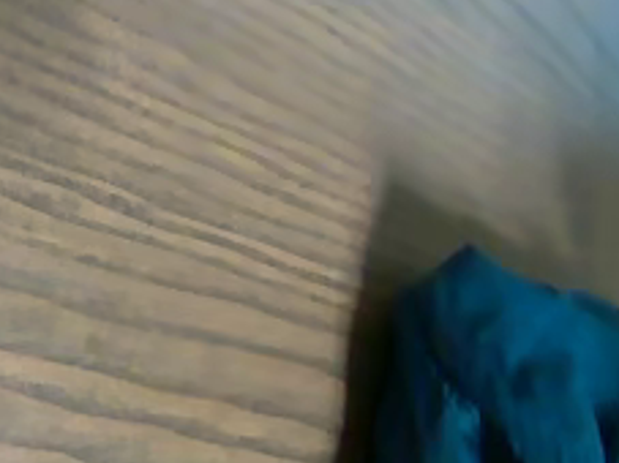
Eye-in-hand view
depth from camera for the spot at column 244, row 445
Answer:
roughly 0.257 meters
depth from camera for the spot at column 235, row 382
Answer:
roughly 0.252 meters
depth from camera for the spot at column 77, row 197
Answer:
roughly 0.202 meters
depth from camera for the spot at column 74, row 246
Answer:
roughly 0.202 meters
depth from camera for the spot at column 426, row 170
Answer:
roughly 0.333 meters
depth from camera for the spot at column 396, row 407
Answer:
roughly 0.297 meters
